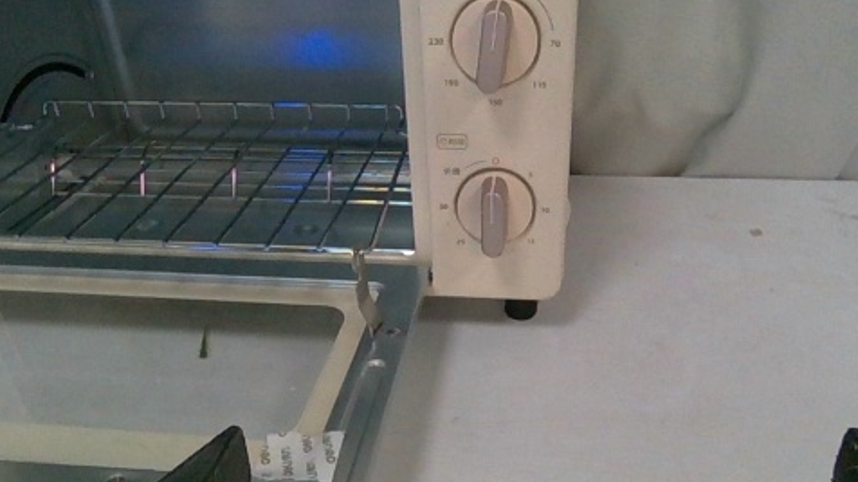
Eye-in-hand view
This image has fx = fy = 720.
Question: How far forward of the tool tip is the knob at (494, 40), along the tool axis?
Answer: Still 9 inches.

